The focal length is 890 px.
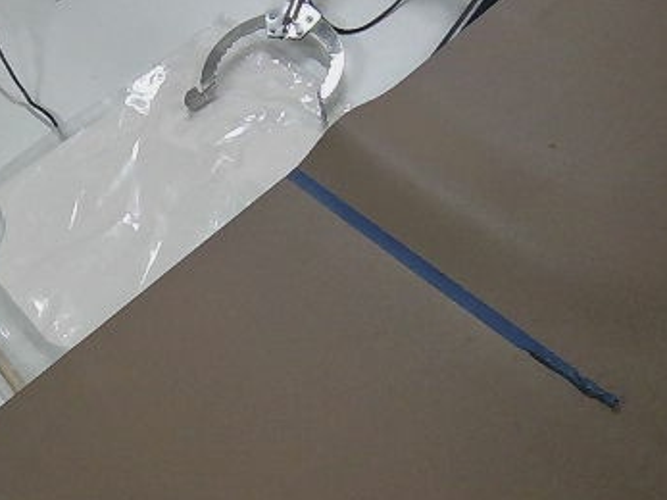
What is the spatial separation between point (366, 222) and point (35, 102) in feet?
1.41

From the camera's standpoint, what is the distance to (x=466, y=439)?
19.03 inches

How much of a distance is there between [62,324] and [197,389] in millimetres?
208

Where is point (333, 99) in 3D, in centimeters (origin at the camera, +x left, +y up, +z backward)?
(0.1, 13.1, -79.2)

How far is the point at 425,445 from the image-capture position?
48.5 centimetres

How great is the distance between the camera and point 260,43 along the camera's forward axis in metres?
0.84

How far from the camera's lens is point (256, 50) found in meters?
0.84

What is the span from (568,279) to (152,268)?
1.066 ft

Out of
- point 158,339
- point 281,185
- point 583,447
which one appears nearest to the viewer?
point 583,447

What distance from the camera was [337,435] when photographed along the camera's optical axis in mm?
494

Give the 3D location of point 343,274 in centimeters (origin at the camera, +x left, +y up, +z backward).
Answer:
(-0.6, -1.5, -55.5)

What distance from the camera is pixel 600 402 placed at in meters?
0.49

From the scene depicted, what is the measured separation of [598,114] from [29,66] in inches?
21.86

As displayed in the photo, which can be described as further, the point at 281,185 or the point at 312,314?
the point at 281,185

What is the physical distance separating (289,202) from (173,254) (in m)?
0.15

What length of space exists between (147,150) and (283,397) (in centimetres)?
35.0

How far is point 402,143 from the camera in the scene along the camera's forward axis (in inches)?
24.00

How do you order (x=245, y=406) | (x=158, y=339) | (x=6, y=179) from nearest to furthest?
1. (x=245, y=406)
2. (x=158, y=339)
3. (x=6, y=179)

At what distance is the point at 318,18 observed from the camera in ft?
2.73

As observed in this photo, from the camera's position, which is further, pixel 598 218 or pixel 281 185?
pixel 281 185

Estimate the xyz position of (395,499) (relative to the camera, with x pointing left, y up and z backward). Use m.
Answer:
(-0.032, -0.131, -0.469)

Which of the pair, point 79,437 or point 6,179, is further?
point 6,179

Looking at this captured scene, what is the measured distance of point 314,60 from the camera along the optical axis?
2.690ft
